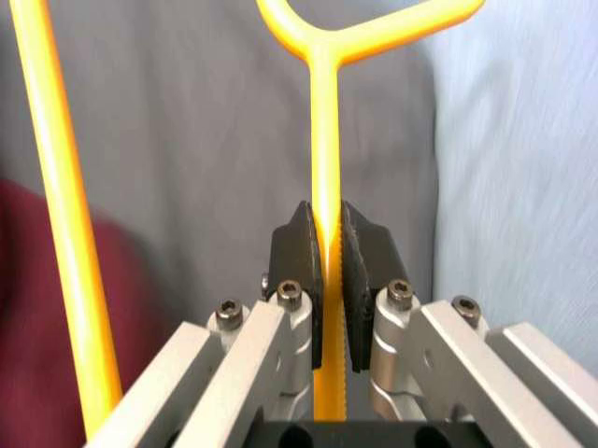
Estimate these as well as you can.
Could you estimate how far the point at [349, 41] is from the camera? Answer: 0.139 meters
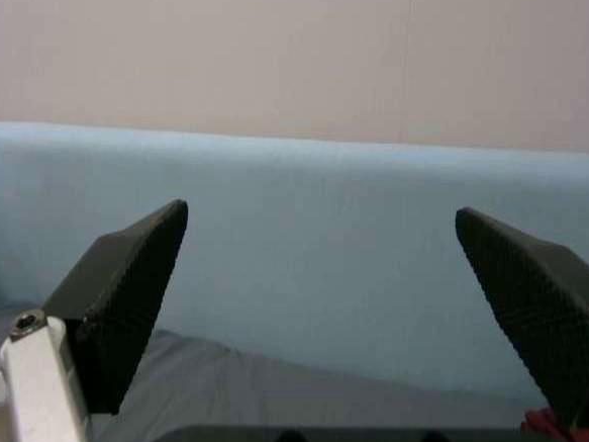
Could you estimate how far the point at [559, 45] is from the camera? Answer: 0.424 meters
